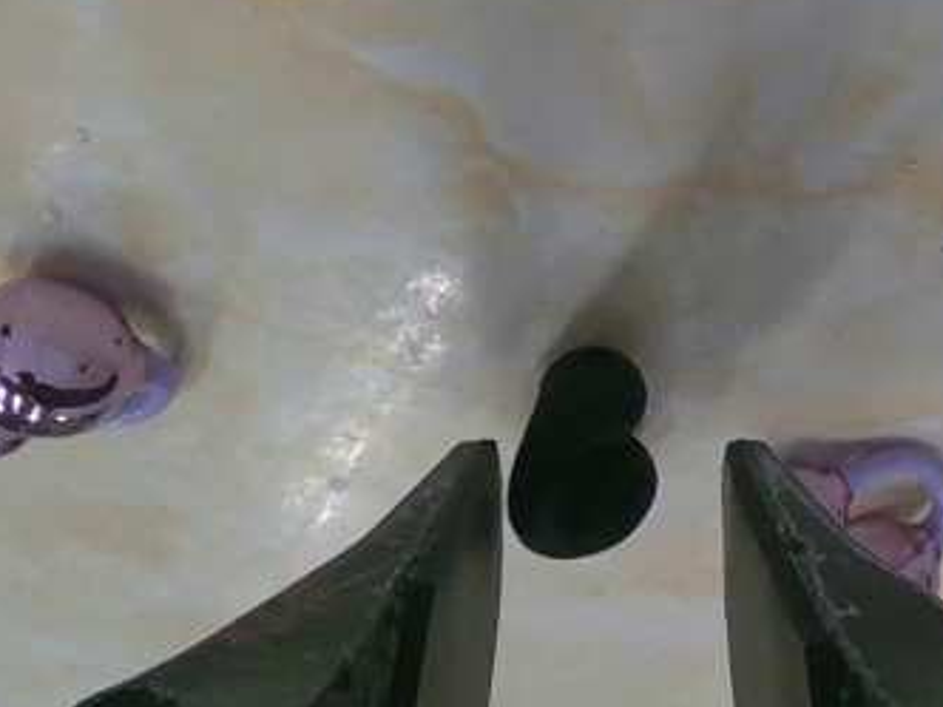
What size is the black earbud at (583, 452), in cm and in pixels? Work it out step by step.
True size ~ 2.5 cm
Endpoints: (583, 350), (583, 555)
Size in pixels = 555 - 350 = 205 px
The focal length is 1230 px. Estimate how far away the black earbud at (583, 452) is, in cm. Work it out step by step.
Distance = focal length * true size / size in pixels = 1230 * 2.5 / 205 = 15.0 cm
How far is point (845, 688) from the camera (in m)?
0.07
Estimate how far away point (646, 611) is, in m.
0.19
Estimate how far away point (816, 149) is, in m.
0.13
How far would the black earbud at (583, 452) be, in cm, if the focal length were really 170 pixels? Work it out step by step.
Distance = focal length * true size / size in pixels = 170 * 2.5 / 205 = 2.1 cm
